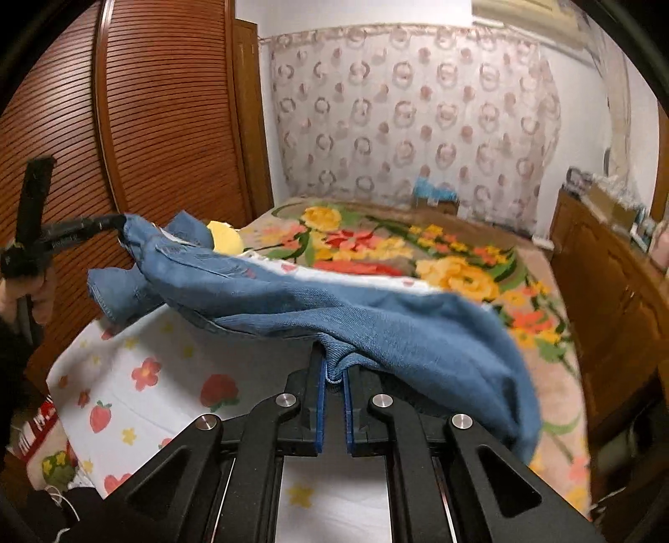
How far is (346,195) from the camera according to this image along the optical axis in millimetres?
2127

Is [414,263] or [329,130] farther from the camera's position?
[329,130]

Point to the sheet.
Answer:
(167, 400)

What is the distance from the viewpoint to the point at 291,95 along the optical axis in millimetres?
1755

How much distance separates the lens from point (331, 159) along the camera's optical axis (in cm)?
198.8

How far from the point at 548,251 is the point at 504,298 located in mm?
1210

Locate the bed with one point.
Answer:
(147,418)

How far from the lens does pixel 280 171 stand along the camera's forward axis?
2.25 m

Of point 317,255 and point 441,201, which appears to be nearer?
point 317,255

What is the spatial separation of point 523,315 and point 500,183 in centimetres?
131.8

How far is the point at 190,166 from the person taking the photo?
94.0 centimetres

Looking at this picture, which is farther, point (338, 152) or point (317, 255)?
point (338, 152)

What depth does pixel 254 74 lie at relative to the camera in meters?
1.56

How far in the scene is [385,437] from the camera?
0.07 m

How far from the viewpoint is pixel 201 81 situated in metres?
0.80

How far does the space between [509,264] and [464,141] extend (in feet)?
3.60

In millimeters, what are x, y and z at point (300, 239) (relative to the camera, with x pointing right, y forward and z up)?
(-138, 1127, 212)

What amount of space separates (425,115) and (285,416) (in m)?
2.04

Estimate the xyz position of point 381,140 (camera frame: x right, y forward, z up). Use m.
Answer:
(0.372, 1.752, 1.108)
